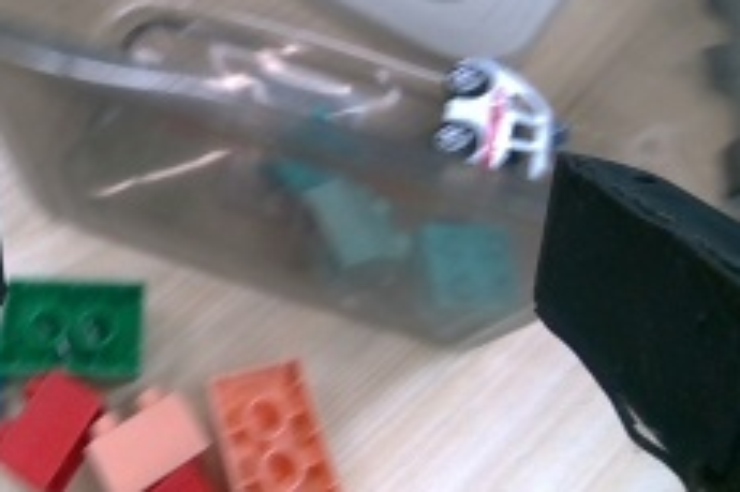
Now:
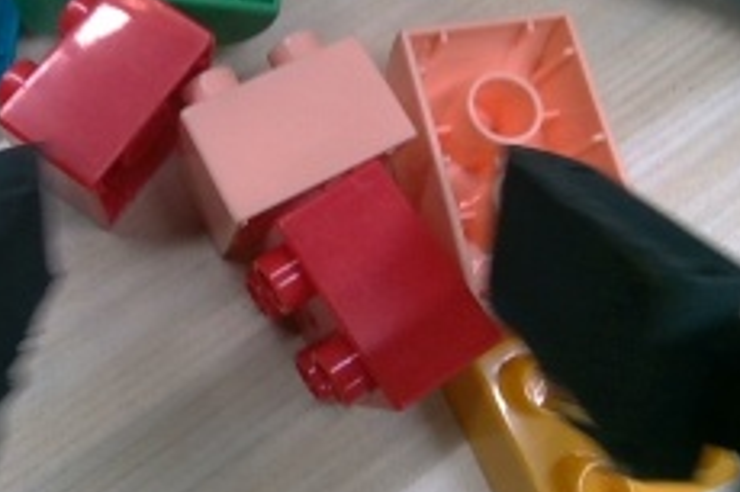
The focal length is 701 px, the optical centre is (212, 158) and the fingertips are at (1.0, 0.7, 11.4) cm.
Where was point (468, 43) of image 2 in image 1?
[248, 377]
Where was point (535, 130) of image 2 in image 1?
[286, 425]
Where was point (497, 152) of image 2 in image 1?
[264, 442]
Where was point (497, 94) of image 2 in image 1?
[262, 408]
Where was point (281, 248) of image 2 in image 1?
out of view
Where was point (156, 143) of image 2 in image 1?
[74, 459]
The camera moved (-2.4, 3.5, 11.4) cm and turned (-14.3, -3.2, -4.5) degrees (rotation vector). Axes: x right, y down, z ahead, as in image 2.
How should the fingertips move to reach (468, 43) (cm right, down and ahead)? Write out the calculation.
Same point in image 1: (248, 377)
Lens distortion: small
With the camera's turn undone = (248, 377) rotated by (14.3, 3.2, 4.5) degrees = (275, 199)
Disparity in x = 275 − 468 = -193 px
Pixels from centre = 275 − 212 = 63 px
Depth = (focal length × move right − pixels from centre × move ahead) / disparity = (701 × (-2.4) − 63 × 11.4) / (-193) = (-1682.4 − 718.2) / (-193) = -2400.6 / (-193) = 12.4 cm
Right of the camera = (x − centre x) × depth / focal length = (468 − 212) × 12.4 / 701 = 4.5 cm
Down from the camera = (y − centre y) × depth / focal length = (43 − 158) × 12.4 / 701 = -2.0 cm
Offset = (right, down, depth) − fingertips = (4.5, -2.0, 12.4) − (1.0, 0.7, 11.4) = (3.5, -2.7, 1.0) cm
Would the fingertips close on that exact spot? no
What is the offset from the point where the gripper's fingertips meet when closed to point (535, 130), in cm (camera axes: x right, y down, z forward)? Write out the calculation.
Same point in image 1: (286, 425)
Lens distortion: small
With the camera's turn undone = (286, 425) rotated by (14.3, 3.2, 4.5) degrees = (307, 246)
Disparity in x = 307 − 535 = -228 px
Pixels from centre = 307 − 212 = 95 px
Depth = (focal length × move right − pixels from centre × move ahead) / disparity = (701 × (-2.4) − 95 × 11.4) / (-228) = (-1682.4 − 1083) / (-228) = -2765.4 / (-228) = 12.1 cm
Right of the camera = (x − centre x) × depth / focal length = (535 − 212) × 12.1 / 701 = 5.6 cm
Down from the camera = (y − centre y) × depth / focal length = (130 − 158) × 12.1 / 701 = -0.5 cm
Offset = (right, down, depth) − fingertips = (5.6, -0.5, 12.1) − (1.0, 0.7, 11.4) = (4.6, -1.2, 0.7) cm
Would the fingertips close on that exact spot? maybe
